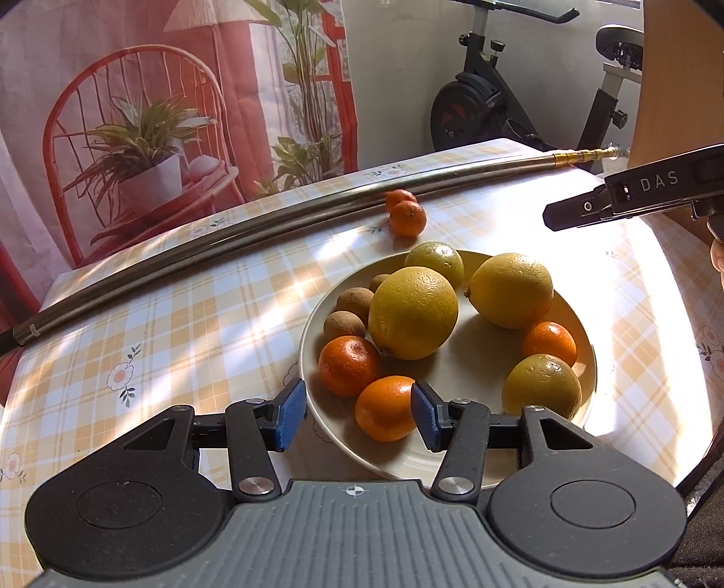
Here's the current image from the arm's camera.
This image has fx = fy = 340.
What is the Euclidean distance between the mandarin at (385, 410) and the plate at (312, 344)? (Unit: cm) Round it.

8 cm.

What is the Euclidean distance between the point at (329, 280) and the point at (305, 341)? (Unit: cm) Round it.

10 cm.

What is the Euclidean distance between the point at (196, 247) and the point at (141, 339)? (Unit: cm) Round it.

12 cm.

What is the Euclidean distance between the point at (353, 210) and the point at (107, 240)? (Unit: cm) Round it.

49 cm.

